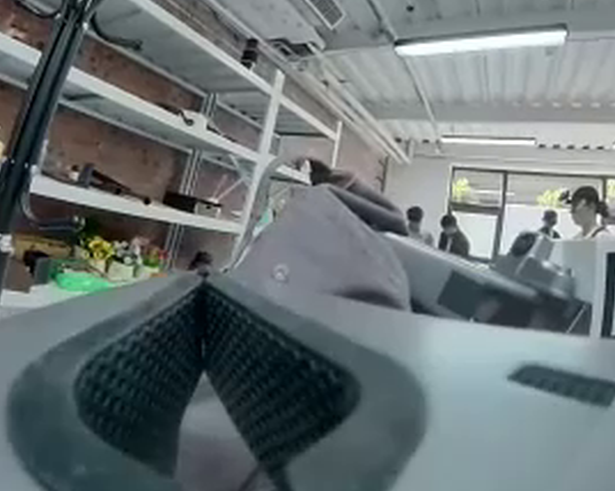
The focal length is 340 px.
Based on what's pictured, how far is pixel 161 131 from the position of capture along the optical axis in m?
1.707

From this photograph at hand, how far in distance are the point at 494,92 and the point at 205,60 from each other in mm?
3459

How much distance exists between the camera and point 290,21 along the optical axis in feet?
7.208

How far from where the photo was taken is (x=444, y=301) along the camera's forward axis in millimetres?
199

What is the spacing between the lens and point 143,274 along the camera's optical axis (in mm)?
1705

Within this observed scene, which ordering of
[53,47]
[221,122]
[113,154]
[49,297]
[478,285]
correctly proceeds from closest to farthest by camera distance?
[478,285] → [53,47] → [49,297] → [113,154] → [221,122]

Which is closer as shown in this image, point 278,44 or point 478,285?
point 478,285

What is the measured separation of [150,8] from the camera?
1.057m

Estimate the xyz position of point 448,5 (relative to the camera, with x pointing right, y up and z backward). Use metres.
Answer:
(1.189, 1.658, -2.241)

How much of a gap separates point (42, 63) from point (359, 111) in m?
3.902

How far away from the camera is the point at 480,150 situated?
5769 millimetres

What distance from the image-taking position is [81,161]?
1.583m

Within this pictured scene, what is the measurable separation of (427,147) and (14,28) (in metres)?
6.137

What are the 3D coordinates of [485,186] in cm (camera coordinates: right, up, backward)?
(292.8, 78.3, -578.7)

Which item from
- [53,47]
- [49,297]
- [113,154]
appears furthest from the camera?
[113,154]

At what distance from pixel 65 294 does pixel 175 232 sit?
109.4 cm

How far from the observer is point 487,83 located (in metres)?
3.451

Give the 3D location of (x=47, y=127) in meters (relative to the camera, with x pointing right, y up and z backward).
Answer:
(-0.369, 0.147, -0.385)

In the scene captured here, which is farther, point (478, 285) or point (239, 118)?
point (239, 118)

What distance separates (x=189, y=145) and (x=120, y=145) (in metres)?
0.434

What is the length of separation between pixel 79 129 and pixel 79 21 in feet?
4.734

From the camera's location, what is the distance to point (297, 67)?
2.914 meters
